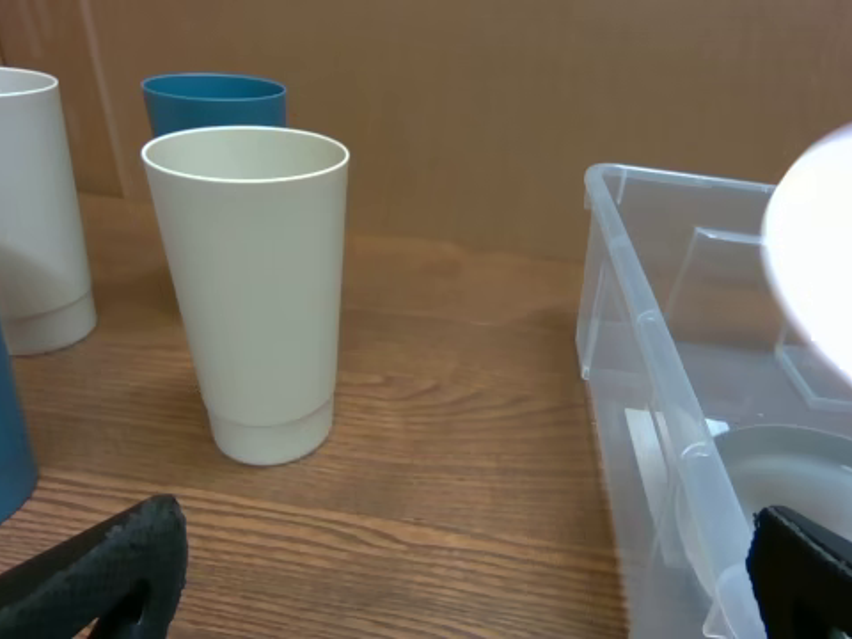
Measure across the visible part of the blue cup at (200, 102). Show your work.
Physical span ≈ 8.2 cm
Edge pixels: (147, 106), (284, 96)
Span in the image = √((284 - 147)² + (106 - 96)²) = 137 px
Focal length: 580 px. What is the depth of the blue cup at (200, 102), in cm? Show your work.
Depth = focal length · physical span / span in the image = 580 · 8.2 / 137 = 34.7 cm
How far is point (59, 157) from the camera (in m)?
0.347
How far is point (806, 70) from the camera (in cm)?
50.3
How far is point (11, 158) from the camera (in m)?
0.319
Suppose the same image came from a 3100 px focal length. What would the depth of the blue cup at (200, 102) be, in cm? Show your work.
Depth = focal length · physical span / span in the image = 3100 · 8.2 / 137 = 185.5 cm
